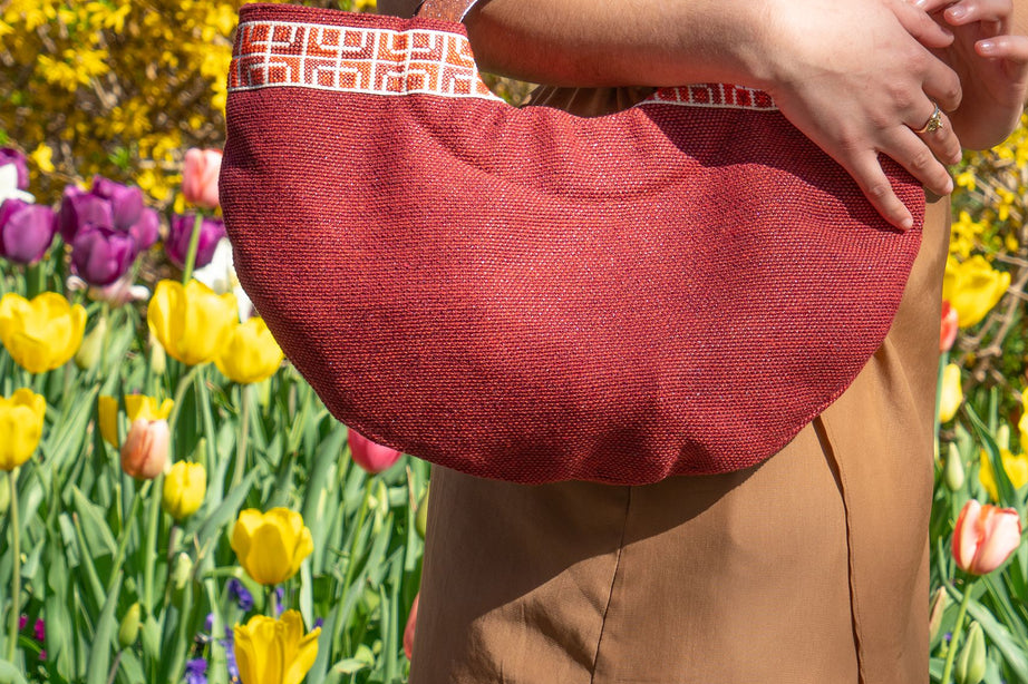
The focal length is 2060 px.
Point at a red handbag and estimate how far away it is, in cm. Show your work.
Pixel: (543, 244)
Edge pixels: (225, 147), (871, 350)
Size in the image = √((871 - 225)² + (350 - 147)²) = 677 px
True size ≈ 35.0 cm
Depth = focal length × true size / size in the image = 2060 × 35.0 / 677 = 106.5 cm
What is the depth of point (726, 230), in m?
1.084
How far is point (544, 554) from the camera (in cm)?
112.1
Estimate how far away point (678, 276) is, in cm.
107.2
